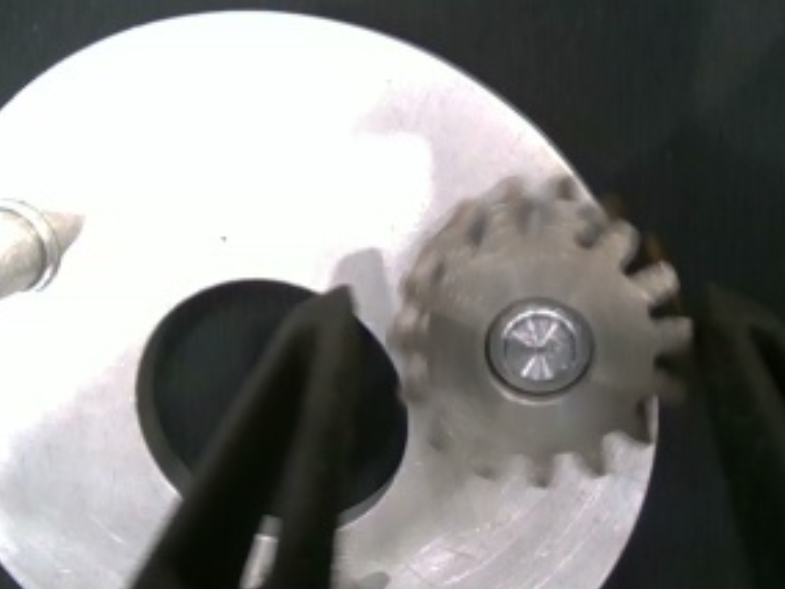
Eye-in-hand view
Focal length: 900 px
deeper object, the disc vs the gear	The disc.
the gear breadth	38 millimeters.
